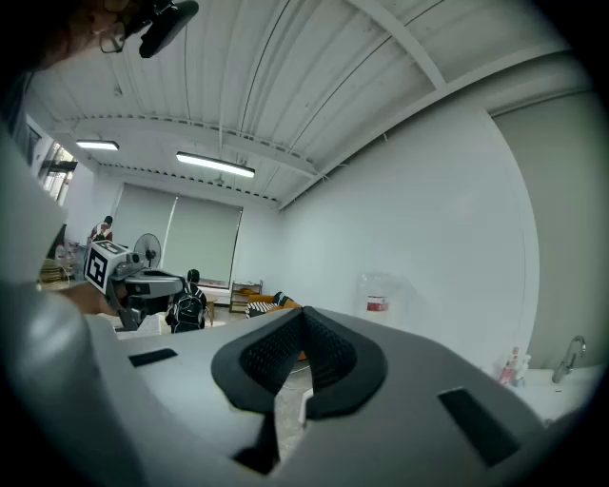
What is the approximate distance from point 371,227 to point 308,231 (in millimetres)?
1171

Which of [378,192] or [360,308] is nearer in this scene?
[360,308]

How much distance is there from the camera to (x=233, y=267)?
3.031 metres

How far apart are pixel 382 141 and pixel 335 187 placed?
0.792 metres

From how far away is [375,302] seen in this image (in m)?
0.791

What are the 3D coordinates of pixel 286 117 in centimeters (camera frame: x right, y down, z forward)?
(-19.6, -129.7, 121.7)

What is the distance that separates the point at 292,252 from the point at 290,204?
3.991 ft

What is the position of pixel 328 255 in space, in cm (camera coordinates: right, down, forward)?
(27.4, 16.3, 169.2)

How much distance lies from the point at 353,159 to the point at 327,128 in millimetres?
469

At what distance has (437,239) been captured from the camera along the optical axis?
709 mm

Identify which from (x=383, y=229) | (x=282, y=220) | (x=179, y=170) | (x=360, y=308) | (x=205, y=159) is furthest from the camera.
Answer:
(x=282, y=220)

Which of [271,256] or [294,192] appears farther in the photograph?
[271,256]

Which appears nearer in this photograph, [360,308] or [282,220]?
[360,308]

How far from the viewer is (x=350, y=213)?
1.484 meters

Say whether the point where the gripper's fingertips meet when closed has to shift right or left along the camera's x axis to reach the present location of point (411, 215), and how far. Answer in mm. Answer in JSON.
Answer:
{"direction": "right", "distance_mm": 769}

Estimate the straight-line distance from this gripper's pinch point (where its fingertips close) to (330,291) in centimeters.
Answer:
155.2

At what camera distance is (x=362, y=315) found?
81.5 centimetres

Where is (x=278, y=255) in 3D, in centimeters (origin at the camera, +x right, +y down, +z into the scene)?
(-65.7, 32.7, 339.7)

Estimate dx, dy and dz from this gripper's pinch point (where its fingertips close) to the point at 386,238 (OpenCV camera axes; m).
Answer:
(0.654, -0.081, 0.954)

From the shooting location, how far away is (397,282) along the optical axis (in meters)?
0.872

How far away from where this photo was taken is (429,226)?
0.765 m

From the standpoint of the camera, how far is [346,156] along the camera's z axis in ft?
4.850

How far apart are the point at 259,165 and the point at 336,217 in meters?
1.542

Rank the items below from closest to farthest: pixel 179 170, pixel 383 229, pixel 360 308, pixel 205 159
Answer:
1. pixel 360 308
2. pixel 383 229
3. pixel 205 159
4. pixel 179 170

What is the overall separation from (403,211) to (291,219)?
2329 millimetres

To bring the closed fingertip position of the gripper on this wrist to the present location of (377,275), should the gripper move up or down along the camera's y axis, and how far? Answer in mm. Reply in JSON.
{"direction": "down", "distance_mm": 161}

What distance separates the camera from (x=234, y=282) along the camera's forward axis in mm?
2910
